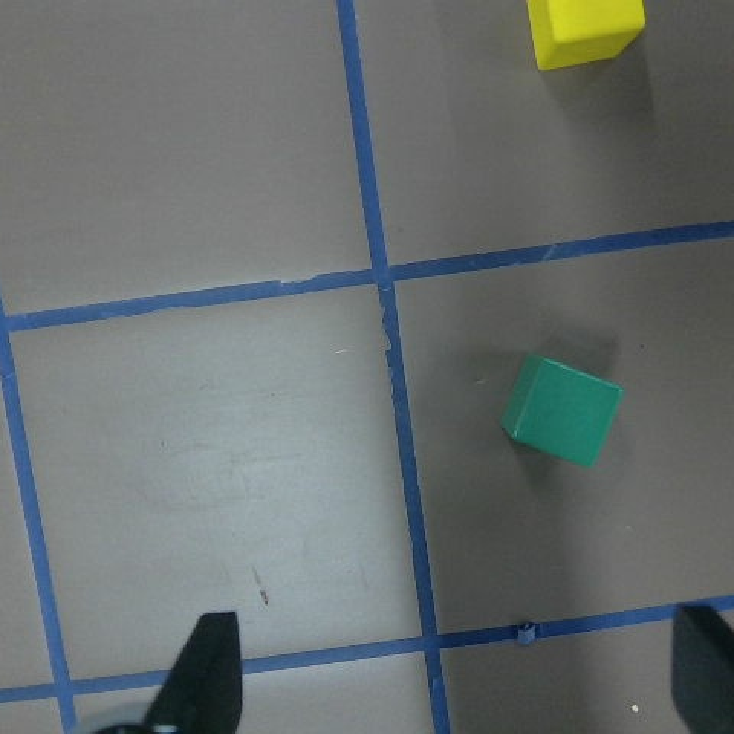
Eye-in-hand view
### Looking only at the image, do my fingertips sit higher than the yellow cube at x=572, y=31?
No

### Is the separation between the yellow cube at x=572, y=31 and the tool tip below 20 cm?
No

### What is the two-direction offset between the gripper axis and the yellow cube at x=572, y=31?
Right 8.2 cm and up 21.4 cm

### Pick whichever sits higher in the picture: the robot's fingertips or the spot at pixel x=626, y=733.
The robot's fingertips

